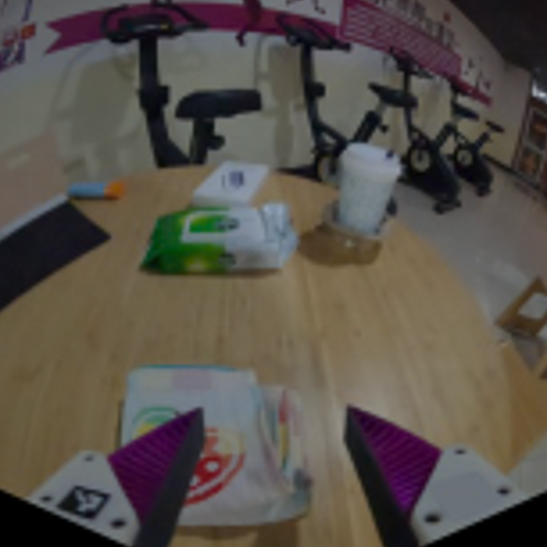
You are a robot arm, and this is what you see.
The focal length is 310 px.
For this image, determine the depth of the point at (423, 155). (Unit: metres) Answer: 2.77
Which sits further from the lens, the point at (459, 101) or the point at (269, 155)? Answer: point at (459, 101)
What's the depth of the point at (491, 402) in this frame in metres? Answer: 0.28
How far away from the viewer does the point at (502, 273) sit in metres? Answer: 2.06
Farther one, the point at (37, 319) or the point at (291, 62)? Answer: point at (291, 62)
